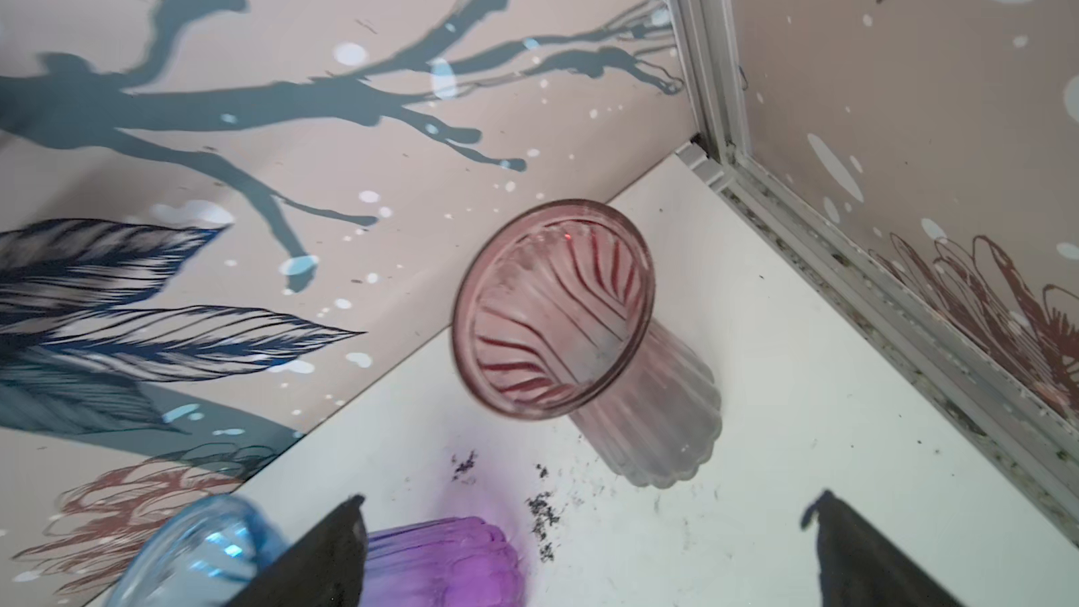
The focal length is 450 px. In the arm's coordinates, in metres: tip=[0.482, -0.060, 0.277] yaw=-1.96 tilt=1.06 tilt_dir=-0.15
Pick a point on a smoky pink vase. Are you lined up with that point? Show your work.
Smoky pink vase: at (570, 249)
Going straight down, the gripper lands at: (741, 545)
Gap right in the image ≈ -0.037 m
Gap up in the image ≈ 0.110 m
Image right, in the arm's axes = (cos(yaw), sin(yaw)) = (cos(-1.96), sin(-1.96)) = (-0.379, -0.925)
Image up, in the arm's axes = (-sin(yaw), cos(yaw)) = (0.925, -0.379)
Move = gap right * image right + gap up * image up = -0.037 * (-0.379, -0.925) + 0.110 * (0.925, -0.379) = (0.116, -0.007) m
Goal = tip + move = (0.482, -0.060) + (0.116, -0.007) = (0.598, -0.067) m
Length of the move = sqrt(0.116^2 + (-0.007)^2) = 0.116 m
Lined up (within 0.02 m)? 0.116 >= 0.02, so no
